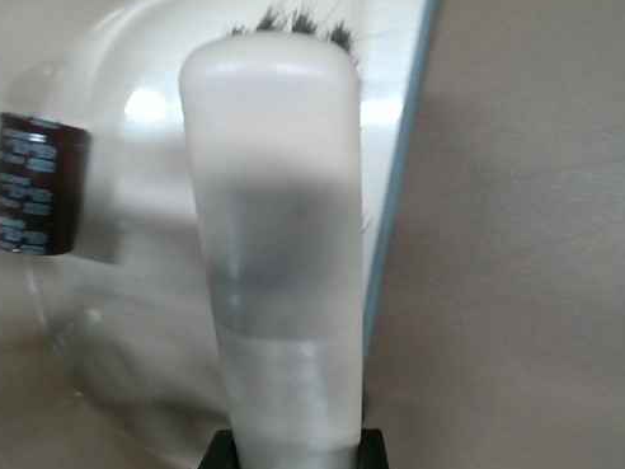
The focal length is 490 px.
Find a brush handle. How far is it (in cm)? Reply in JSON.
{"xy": [269, 99], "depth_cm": 10.7}
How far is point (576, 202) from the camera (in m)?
0.17
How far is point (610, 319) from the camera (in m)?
0.18
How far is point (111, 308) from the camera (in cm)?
20.9
